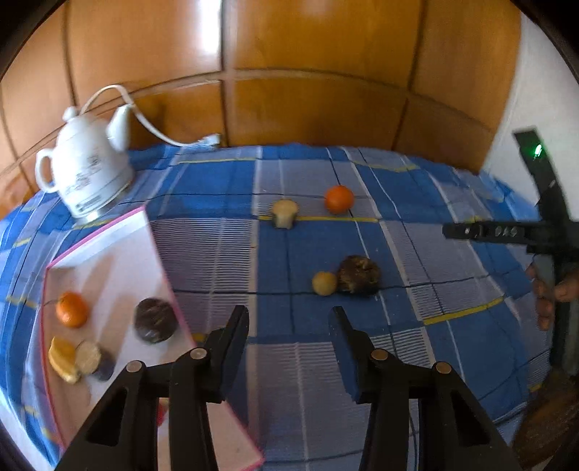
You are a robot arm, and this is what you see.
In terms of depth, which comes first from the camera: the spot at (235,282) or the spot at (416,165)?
spot at (235,282)
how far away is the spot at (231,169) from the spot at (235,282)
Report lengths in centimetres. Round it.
22
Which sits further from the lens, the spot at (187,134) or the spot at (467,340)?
spot at (187,134)
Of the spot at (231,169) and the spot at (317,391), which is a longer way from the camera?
spot at (231,169)
